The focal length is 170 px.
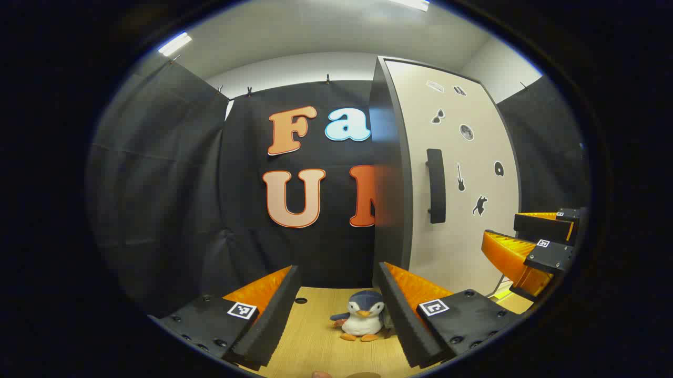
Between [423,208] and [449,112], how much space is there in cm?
25.3

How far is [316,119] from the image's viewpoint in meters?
0.81

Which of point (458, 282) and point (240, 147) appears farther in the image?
point (240, 147)

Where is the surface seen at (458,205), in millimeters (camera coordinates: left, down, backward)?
(-236, 31, -262)

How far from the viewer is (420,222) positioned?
0.27m

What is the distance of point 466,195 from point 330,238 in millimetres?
598

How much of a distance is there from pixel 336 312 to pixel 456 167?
67.2 cm

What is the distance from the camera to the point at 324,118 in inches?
31.90

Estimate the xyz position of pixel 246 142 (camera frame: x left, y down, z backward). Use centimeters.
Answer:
(49.6, -30.6, -80.6)

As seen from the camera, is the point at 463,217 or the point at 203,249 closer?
the point at 463,217

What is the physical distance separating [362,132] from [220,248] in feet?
3.25

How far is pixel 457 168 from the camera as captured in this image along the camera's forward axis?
264 mm

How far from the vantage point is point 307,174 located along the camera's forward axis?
76.5cm

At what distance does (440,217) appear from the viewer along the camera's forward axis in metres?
0.22

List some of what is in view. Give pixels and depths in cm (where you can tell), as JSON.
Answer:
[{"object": "table", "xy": [310, 341]}, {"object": "small plush penguin", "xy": [363, 315], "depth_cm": 32.2}]

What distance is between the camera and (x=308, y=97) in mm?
828

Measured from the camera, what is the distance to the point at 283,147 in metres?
0.80

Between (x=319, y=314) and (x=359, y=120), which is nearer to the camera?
(x=319, y=314)
